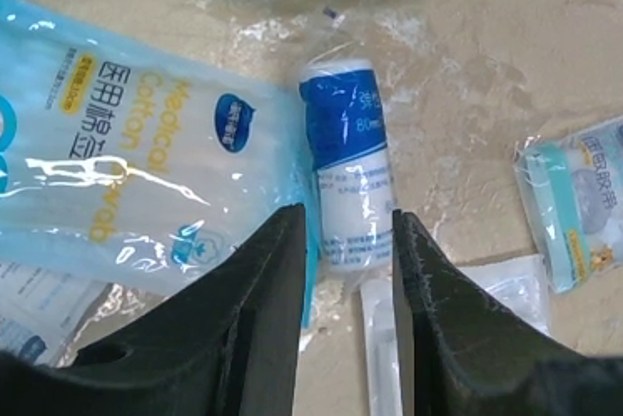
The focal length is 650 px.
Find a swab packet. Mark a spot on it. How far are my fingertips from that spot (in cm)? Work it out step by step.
Where the fingertips would meet: at (347, 221), depth: about 14.8 cm
Swab packet: at (14, 132), depth: about 21.7 cm
Ahead = object depth - fingertip depth = 21.7 - 14.8 = 6.9 cm
Right of the fingertips: about -11.6 cm
Down from the fingertips: about -1.8 cm
Straight-line distance = sqrt(ahead^2 + right^2 + down^2) = sqrt(6.9^2 + (-11.6)^2 + (-1.8)^2) = 13.6 cm
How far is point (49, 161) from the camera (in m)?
0.220
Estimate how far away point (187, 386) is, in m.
0.056
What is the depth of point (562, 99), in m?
0.331
